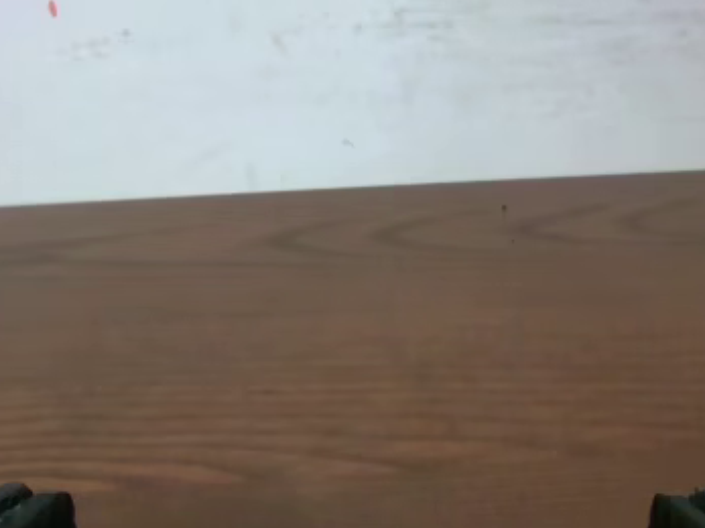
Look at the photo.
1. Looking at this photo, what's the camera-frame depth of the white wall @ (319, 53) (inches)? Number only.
22.5
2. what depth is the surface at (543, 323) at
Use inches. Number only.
16.6
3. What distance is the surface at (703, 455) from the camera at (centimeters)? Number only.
31.7
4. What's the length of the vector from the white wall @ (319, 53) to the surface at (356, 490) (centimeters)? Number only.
38.8
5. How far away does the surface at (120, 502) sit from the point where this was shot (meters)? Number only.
0.310
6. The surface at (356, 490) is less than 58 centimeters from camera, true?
yes
